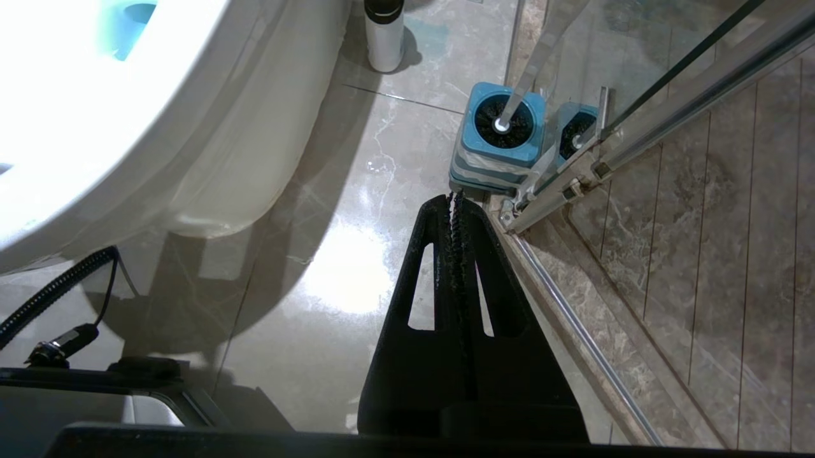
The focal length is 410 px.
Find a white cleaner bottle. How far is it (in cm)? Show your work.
Position in the image: (389, 23)
Opposite edges: (367, 36), (403, 36)
Apparent span = 403 - 367 = 36 px
Physical span ≈ 5.7 cm
Depth = focal length * physical span / apparent span = 410 * 5.7 / 36 = 64.9 cm
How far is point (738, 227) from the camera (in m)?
0.687
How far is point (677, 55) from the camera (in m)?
0.265
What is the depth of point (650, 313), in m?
0.633
